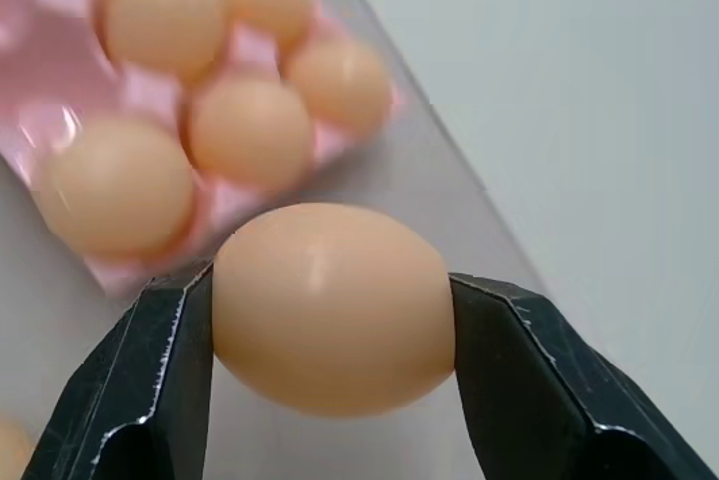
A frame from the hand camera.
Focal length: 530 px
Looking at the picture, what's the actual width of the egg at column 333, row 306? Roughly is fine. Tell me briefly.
4 centimetres
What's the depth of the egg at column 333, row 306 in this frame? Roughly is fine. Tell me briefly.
9 centimetres or so.
